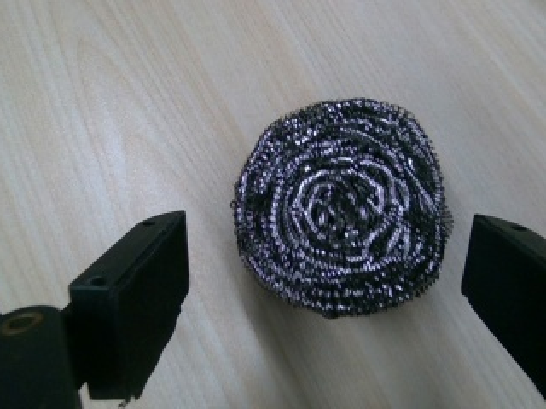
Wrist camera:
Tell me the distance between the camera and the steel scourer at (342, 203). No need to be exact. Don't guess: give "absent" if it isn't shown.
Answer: 90 mm
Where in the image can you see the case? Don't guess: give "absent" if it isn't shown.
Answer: absent
